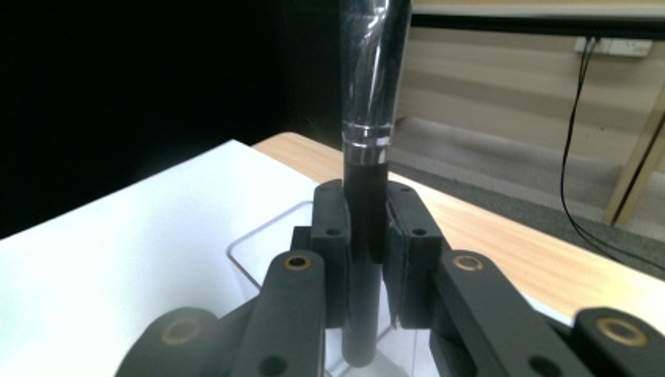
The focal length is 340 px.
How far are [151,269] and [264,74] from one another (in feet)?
2.28

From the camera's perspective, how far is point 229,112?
33.96 inches

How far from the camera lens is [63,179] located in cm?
64.8

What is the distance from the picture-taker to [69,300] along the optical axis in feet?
0.96

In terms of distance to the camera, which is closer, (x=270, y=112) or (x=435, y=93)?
(x=270, y=112)

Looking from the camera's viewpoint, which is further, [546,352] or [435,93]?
[435,93]

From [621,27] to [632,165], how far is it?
0.63 meters

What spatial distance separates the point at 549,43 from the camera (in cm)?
104.7

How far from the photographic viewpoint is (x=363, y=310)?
0.327 feet

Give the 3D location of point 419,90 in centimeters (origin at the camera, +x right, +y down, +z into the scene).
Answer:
(37.1, -41.1, 144.1)

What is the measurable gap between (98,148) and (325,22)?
684 millimetres

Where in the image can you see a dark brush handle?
(361, 236)

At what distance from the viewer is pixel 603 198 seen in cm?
124.4

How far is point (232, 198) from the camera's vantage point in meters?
0.40

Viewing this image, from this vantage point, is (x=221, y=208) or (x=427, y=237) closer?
(x=427, y=237)

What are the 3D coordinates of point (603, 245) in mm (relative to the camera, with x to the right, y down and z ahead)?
(920, 198, 1147)

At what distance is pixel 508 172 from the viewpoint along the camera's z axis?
1.49 meters

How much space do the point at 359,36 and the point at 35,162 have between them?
2.515ft
